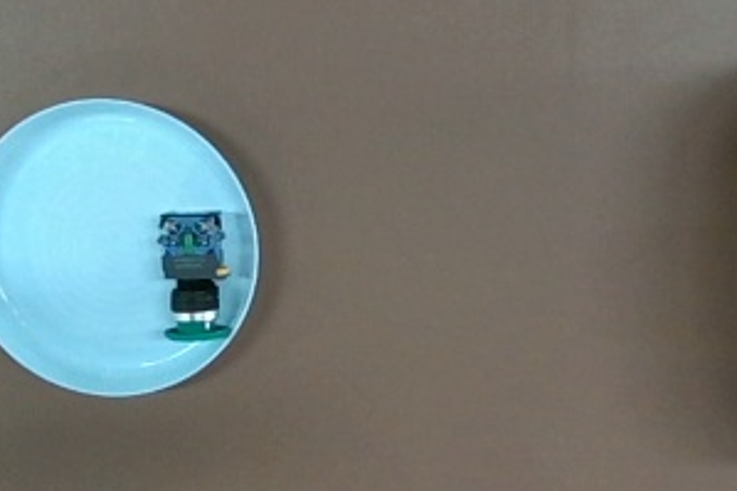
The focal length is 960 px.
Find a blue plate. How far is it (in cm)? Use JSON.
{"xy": [60, 255], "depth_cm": 60.1}
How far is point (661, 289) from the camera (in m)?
0.607
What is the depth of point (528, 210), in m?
0.598
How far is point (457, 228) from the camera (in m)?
0.600
